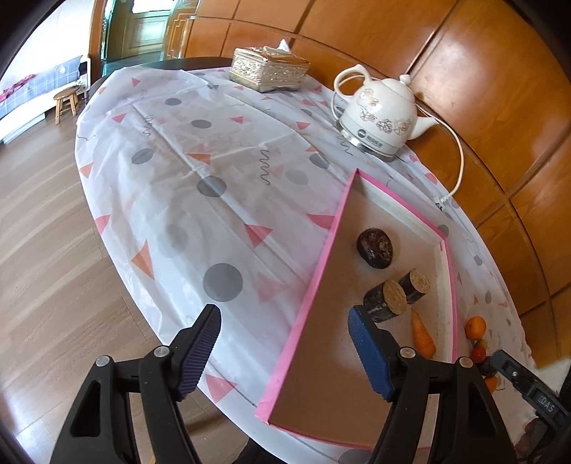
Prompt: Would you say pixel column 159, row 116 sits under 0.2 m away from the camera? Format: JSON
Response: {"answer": false}

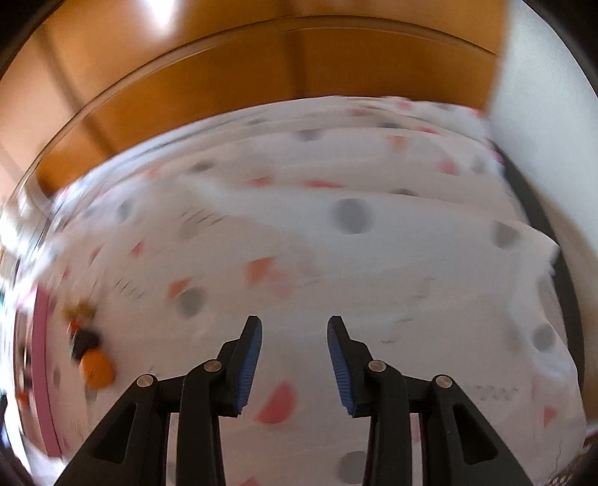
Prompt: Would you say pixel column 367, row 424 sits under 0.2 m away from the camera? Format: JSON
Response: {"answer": true}

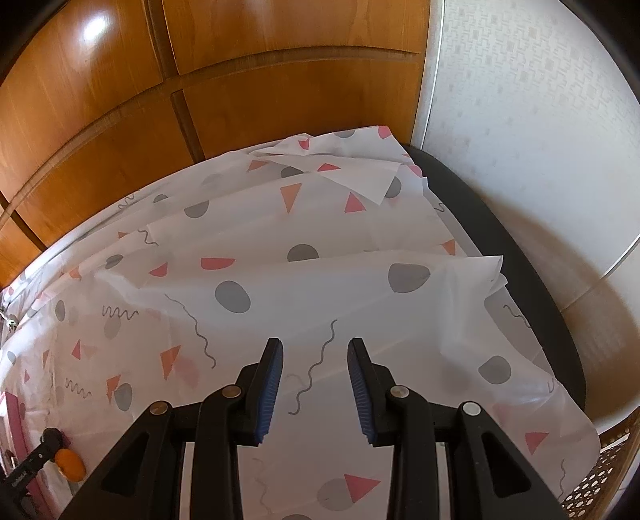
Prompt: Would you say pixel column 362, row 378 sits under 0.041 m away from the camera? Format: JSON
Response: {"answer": false}

